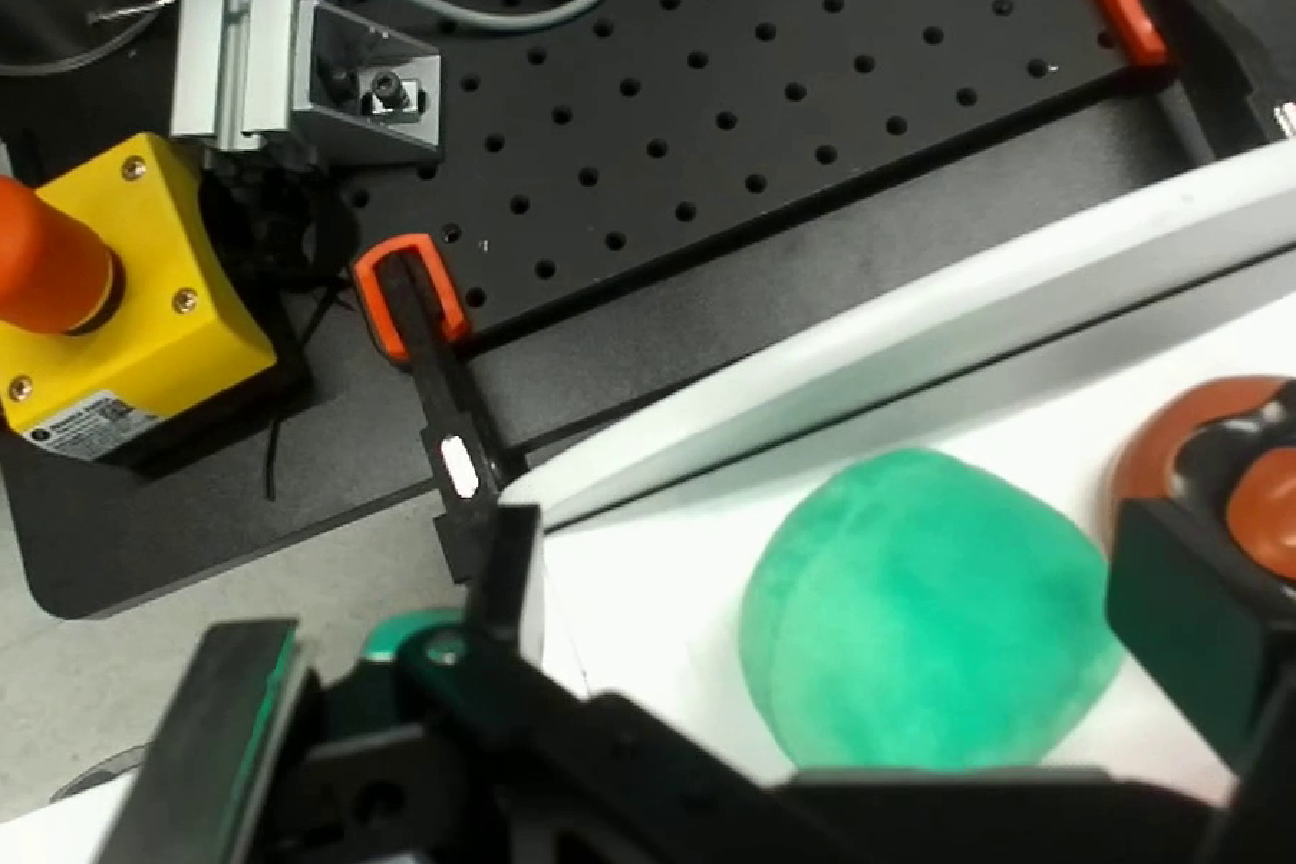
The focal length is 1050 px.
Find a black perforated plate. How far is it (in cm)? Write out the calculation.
Position in the image: (805, 59)
Opposite edges: (445, 156), (1112, 38)
Apparent span = √((1112 − 445)² + (156 − 38)²) = 677 px
Actual span ≈ 23.0 cm
Distance = focal length × actual span / apparent span = 1050 × 23.0 / 677 = 35.7 cm
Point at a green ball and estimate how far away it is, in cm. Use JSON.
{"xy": [926, 640], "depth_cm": 17.2}
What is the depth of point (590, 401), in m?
0.36
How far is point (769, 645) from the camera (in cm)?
18.5
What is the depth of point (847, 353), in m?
0.19
